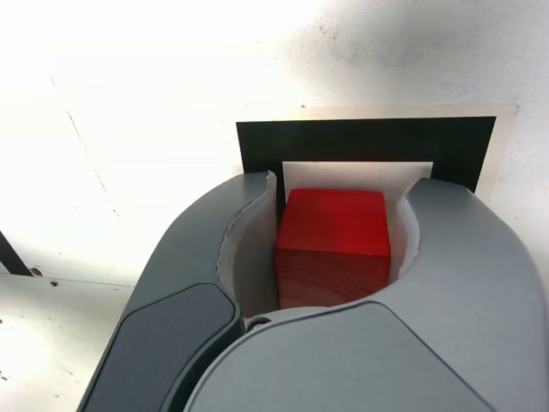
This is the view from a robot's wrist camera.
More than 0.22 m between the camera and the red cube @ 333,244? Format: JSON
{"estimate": false}

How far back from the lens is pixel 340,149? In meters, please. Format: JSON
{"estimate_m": 0.138}

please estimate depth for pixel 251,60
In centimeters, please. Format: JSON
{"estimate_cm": 12.4}

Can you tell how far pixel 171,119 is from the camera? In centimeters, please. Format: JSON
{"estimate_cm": 14.4}

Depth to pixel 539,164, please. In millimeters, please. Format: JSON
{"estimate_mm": 126}

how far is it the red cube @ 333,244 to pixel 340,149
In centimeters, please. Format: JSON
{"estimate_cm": 4.2}

